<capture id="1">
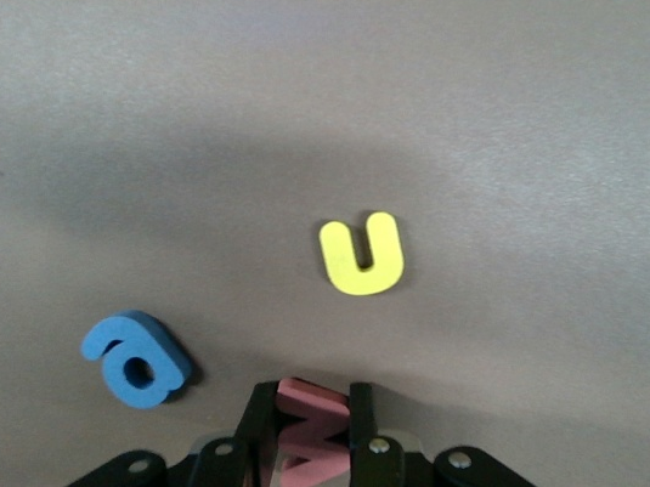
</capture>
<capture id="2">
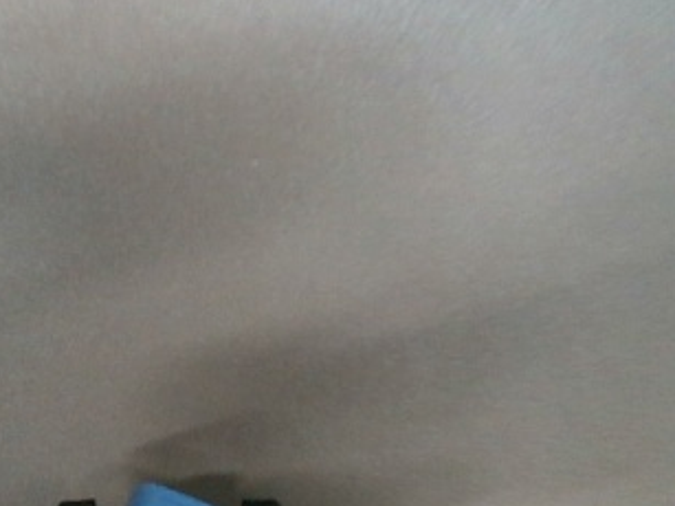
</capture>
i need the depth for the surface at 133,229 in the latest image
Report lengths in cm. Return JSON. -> {"answer_cm": 15.6}
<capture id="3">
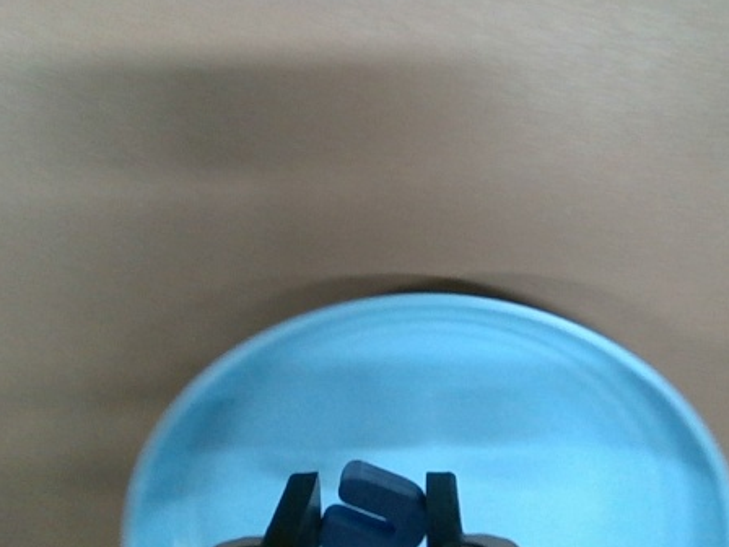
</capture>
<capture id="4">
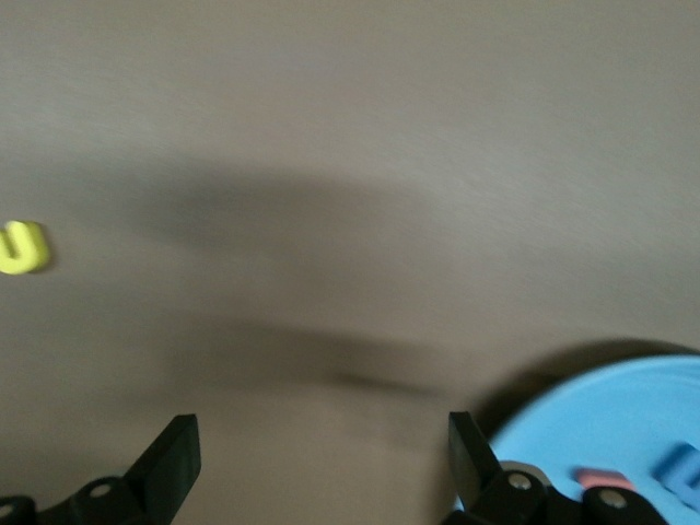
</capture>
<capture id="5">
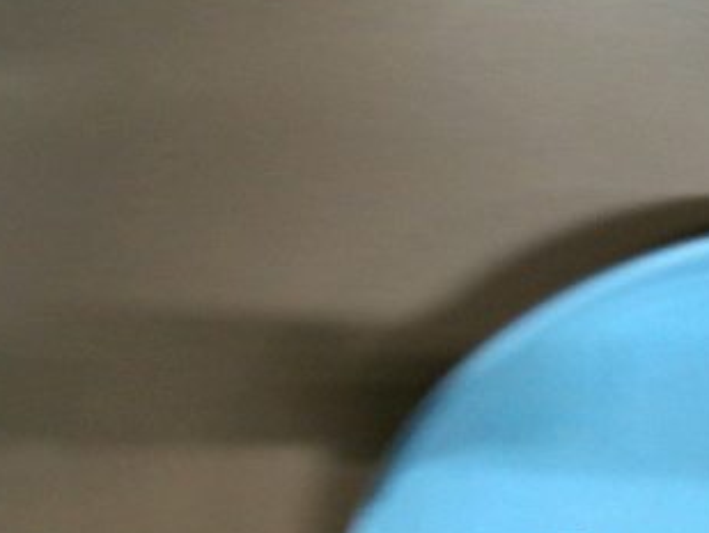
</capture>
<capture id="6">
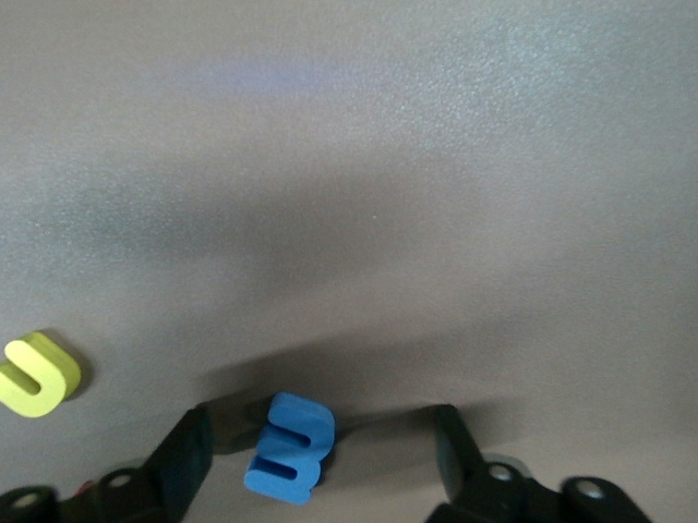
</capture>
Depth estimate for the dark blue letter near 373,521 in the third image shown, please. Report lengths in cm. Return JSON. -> {"answer_cm": 15.0}
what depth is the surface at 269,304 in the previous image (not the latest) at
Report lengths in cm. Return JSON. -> {"answer_cm": 20.5}
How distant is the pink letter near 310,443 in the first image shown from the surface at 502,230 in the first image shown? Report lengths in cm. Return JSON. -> {"answer_cm": 9.2}
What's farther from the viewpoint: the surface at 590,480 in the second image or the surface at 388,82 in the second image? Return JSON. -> {"answer": "surface at 590,480 in the second image"}
